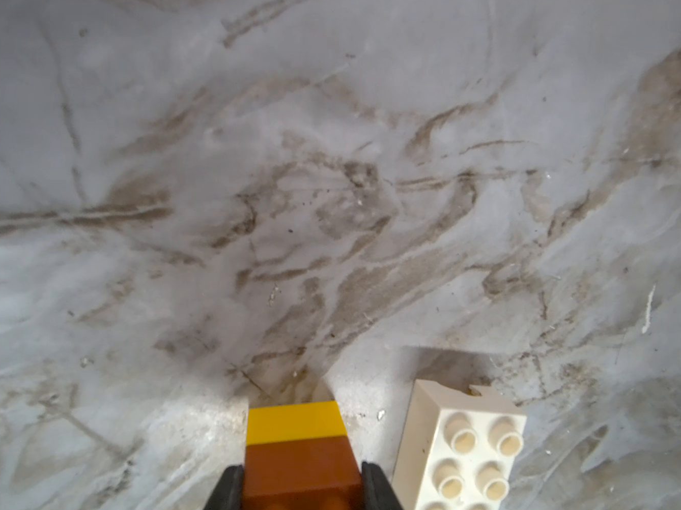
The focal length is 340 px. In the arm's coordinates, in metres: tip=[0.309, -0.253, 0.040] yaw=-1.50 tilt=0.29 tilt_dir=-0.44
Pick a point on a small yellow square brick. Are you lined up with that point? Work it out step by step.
Small yellow square brick: pixel (293, 422)
Going straight down, the gripper lands at: (304, 483)
Error right in the image: about -0.001 m
Error up in the image: about 0.005 m
Image right, in the arm's axes = (cos(yaw), sin(yaw)) = (cos(-1.50), sin(-1.50)) = (0.071, -0.997)
Image up, in the arm's axes = (-sin(yaw), cos(yaw)) = (0.997, 0.071)
Move = error right * image right + error up * image up = -0.001 * (0.071, -0.997) + 0.005 * (0.997, 0.071) = (0.005, 0.001) m
Target = tip + move = (0.309, -0.253) + (0.005, 0.001) = (0.314, -0.252) m
Length of the move = sqrt(0.005^2 + 0.001^2) = 0.005 m
Lined up (within 0.02 m)? 0.005 < 0.02, so yes
